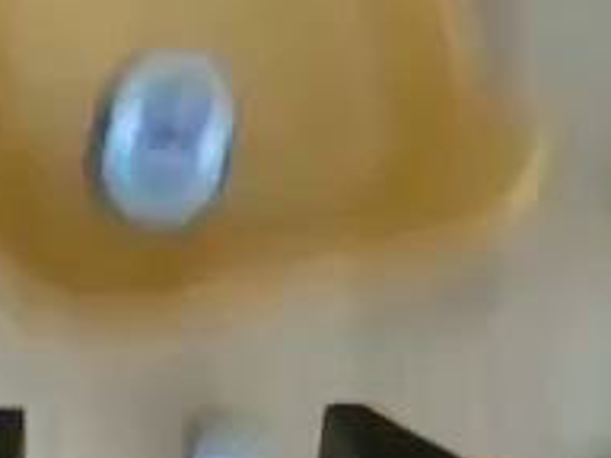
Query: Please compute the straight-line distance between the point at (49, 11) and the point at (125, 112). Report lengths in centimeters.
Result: About 10.0 cm, straight-line.
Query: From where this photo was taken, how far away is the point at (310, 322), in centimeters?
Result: The camera is 33.4 cm from the point at (310, 322).
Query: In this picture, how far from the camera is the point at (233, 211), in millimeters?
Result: Its depth is about 324 mm.
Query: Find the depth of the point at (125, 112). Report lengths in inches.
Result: Maybe 8.9 in.
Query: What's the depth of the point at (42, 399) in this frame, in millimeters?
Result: 315 mm.
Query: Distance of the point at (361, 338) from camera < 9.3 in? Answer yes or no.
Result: No
